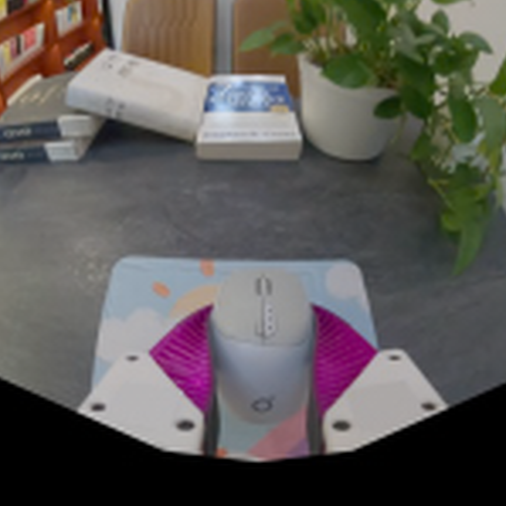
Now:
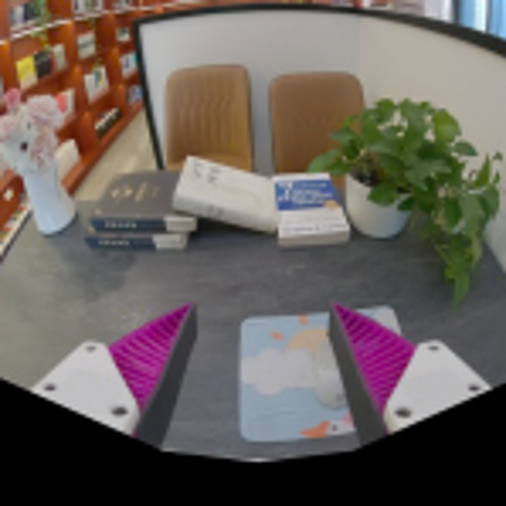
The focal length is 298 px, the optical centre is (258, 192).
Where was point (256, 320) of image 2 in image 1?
[137, 262]
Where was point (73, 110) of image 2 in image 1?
[41, 43]
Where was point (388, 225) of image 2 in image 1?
[361, 142]
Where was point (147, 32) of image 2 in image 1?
out of view
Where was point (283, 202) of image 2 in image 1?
[214, 102]
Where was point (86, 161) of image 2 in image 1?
hidden
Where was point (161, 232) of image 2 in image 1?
[55, 139]
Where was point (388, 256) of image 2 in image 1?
[358, 186]
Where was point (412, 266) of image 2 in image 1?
[393, 205]
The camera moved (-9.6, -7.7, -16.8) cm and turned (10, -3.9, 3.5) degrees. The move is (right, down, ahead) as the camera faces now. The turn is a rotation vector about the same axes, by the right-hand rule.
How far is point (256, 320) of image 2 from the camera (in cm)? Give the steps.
Same point in image 1: (137, 262)
Lens distortion: too large to triangulate
Estimated depth ≈ 44.0 cm
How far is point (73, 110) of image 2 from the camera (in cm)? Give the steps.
Same point in image 1: (41, 43)
Lens distortion: too large to triangulate
Estimated depth ≈ 216.0 cm
